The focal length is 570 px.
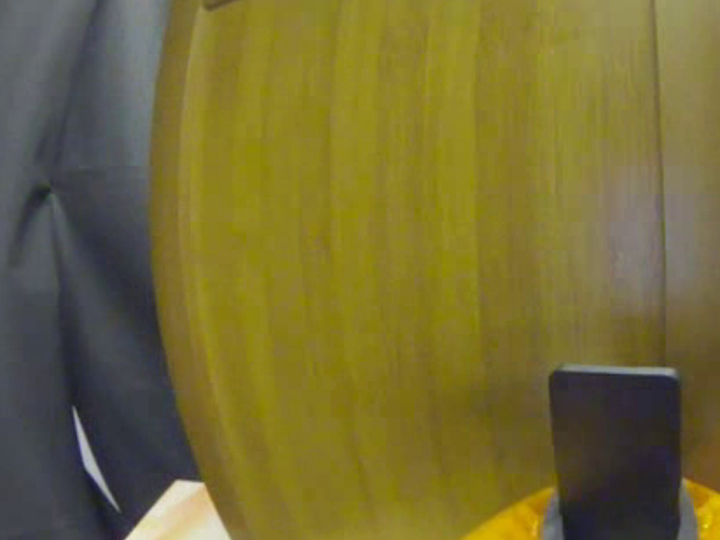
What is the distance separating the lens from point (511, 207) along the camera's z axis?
0.179m

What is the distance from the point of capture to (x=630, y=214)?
6.01 inches

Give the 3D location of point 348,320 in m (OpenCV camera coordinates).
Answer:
(-0.005, 0.023, 0.226)

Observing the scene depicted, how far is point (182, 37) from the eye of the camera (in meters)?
0.269

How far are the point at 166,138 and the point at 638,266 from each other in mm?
240

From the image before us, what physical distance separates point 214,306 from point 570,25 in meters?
0.214

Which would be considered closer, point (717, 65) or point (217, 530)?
point (717, 65)

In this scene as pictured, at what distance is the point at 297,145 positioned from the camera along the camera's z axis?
229 millimetres

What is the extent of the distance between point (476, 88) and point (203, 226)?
15.6cm

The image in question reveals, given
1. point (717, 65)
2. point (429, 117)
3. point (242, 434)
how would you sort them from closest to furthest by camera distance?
point (717, 65) → point (429, 117) → point (242, 434)

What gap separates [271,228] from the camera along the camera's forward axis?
243 mm

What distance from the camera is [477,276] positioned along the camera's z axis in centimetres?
19.0

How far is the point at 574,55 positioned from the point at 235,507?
320 millimetres

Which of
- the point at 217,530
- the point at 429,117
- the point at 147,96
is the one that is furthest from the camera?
the point at 147,96

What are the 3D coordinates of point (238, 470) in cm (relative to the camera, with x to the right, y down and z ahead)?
(-7.8, 12.3, 29.5)

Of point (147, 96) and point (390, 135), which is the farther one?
point (147, 96)

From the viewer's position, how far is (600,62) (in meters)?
0.152

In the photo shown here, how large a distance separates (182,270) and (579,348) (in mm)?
204

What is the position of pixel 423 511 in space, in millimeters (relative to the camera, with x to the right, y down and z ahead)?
(17, 116, 222)

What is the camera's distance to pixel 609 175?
0.156 metres

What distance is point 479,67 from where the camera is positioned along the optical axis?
7.05 inches

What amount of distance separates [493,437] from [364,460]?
0.067 m

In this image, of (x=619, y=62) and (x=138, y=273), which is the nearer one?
(x=619, y=62)
